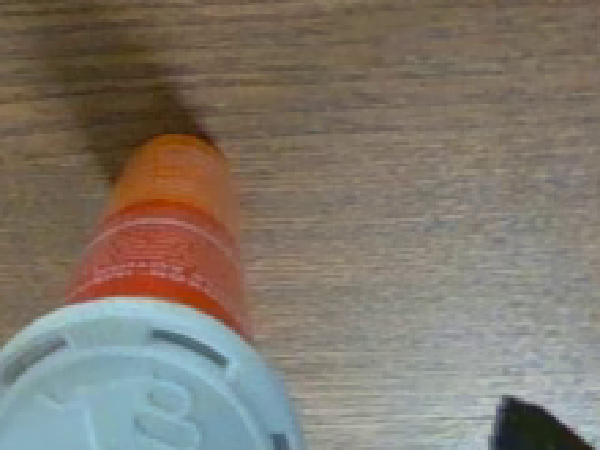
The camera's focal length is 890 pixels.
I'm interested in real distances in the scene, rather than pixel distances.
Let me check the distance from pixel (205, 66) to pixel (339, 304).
~67 mm

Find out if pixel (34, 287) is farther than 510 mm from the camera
no

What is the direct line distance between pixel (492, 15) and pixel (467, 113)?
~23 mm

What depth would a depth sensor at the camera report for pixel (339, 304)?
~227 mm

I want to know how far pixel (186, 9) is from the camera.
~205 mm

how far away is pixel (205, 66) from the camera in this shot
~208 mm

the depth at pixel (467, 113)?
~218 mm

